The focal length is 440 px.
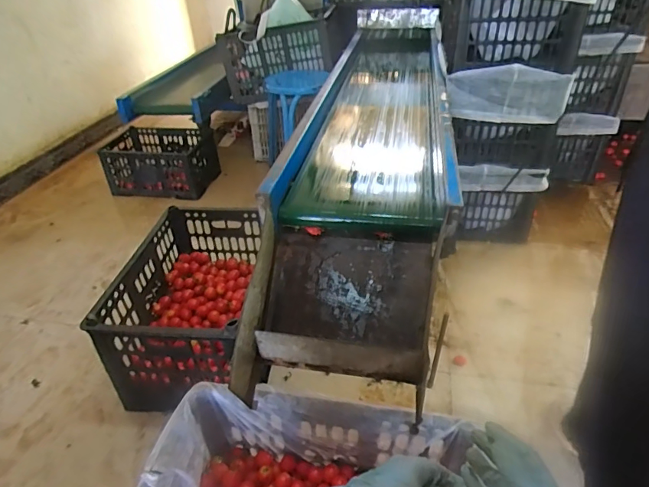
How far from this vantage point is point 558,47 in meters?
1.166

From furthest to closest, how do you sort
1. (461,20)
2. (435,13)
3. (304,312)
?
(435,13) > (461,20) > (304,312)

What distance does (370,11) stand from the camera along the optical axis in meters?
2.035

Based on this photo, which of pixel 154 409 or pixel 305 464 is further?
pixel 154 409

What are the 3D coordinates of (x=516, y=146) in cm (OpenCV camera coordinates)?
(57.8, -29.1, 131.1)

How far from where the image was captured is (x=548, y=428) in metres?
0.930

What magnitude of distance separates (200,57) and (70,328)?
167.8cm

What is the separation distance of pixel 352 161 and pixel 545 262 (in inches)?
31.90

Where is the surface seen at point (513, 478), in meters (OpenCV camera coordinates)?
(0.161, 0.200, 0.371)

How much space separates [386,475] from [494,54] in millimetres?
1136

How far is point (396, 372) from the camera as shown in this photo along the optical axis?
2.215 feet

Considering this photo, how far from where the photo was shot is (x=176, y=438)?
671 mm

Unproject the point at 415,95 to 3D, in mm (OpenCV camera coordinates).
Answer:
(290, -473, 1393)

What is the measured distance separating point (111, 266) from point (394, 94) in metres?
1.125

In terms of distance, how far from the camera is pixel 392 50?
2076 mm

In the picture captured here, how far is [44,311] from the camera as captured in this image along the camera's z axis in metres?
1.316

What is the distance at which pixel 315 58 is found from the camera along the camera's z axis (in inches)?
72.68

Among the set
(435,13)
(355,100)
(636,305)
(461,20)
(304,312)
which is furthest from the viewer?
(435,13)

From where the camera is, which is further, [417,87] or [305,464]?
[417,87]

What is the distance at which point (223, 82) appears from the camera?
2.006 metres

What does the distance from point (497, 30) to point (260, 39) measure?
1.040 metres

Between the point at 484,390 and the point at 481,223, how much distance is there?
63.5 centimetres

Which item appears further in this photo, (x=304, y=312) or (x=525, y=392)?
(x=525, y=392)
